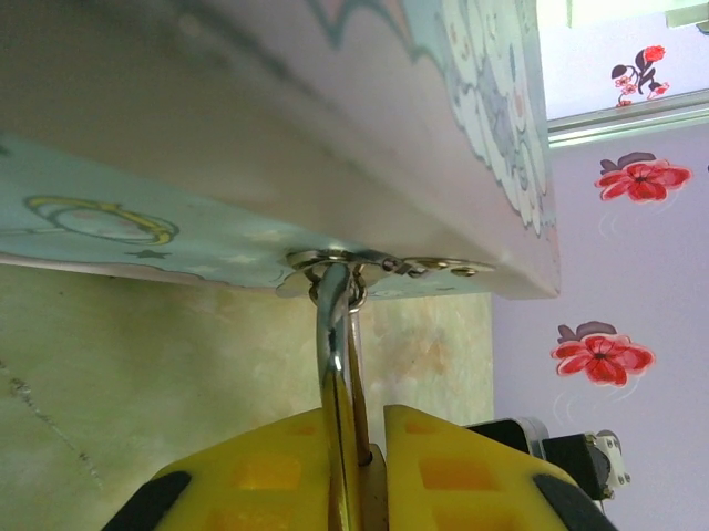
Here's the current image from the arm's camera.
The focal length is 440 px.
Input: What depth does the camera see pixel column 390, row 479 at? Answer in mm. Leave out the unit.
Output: 65
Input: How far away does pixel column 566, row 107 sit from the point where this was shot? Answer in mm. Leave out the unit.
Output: 678
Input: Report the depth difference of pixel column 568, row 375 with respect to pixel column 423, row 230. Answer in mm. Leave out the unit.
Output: 538
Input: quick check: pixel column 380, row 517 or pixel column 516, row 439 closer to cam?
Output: pixel column 380, row 517
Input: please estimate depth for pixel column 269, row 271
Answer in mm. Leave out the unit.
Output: 83
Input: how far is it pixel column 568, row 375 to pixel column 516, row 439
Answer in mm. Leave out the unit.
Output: 487
